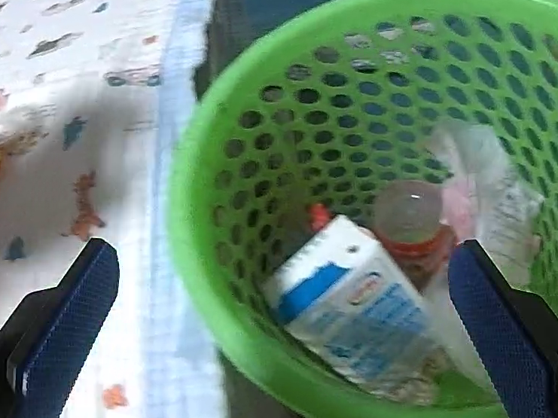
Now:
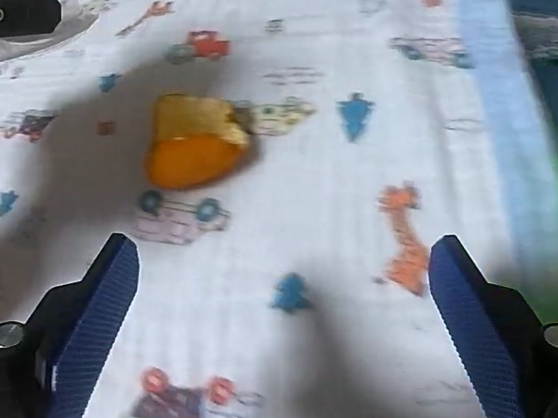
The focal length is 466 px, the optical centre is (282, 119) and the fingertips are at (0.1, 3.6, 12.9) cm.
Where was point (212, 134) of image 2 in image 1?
out of view
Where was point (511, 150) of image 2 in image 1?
[169, 137]
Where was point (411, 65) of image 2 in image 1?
[117, 90]
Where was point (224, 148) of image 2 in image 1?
out of view
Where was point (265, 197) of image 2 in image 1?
[10, 193]
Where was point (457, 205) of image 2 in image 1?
[122, 180]
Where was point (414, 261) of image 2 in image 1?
[86, 220]
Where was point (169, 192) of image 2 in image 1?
out of view
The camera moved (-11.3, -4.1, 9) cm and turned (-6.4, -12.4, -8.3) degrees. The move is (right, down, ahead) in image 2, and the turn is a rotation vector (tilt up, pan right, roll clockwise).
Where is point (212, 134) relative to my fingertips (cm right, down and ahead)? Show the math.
Match in image 1: out of view, so can't triangulate
Estimated depth ≈ 20.9 cm
Right of the camera = (x − centre x) × depth ÷ focal length = (212 − 282) × 20.9 ÷ 466 = -3.1 cm
Down from the camera = (y − centre y) × depth ÷ focal length = (134 − 119) × 20.9 ÷ 466 = 0.7 cm
From the fingertips = (right, down, depth) − fingertips = (-3.1, 0.7, 20.9) − (0.1, 3.6, 12.9) = (-3.2, -2.9, 8.0) cm
Would the fingertips close on that exact spot? no
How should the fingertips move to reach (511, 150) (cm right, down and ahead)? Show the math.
Match in image 1: (169, 137)
Lens distortion: too large to triangulate
Estimated depth ≈ 19.7 cm
Right of the camera ≈ 10.6 cm
Down from the camera ≈ 1.4 cm
From the fingertips = (right, down, depth) − fingertips = (10.6, 1.4, 19.7) − (0.1, 3.6, 12.9) = (10.5, -2.2, 6.8) cm
Would the fingertips close on that exact spot? no
